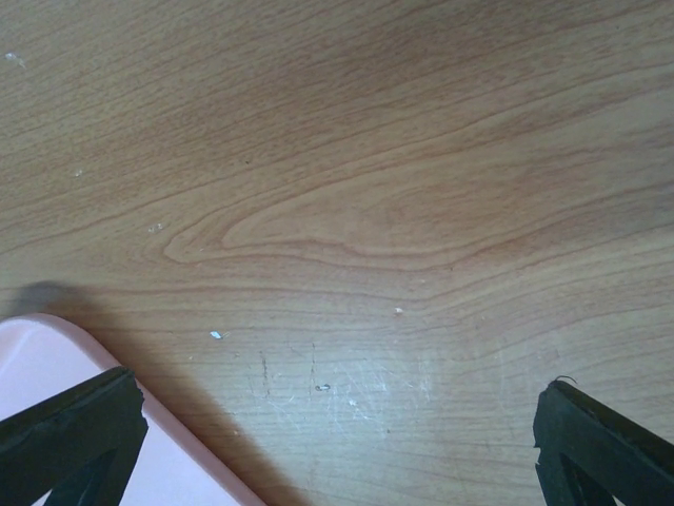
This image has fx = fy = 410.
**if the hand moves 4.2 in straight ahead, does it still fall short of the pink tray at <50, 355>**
No

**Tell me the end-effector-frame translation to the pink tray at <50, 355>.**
Move the gripper 13.4 cm to the left, 5.2 cm down and 7.4 cm forward.

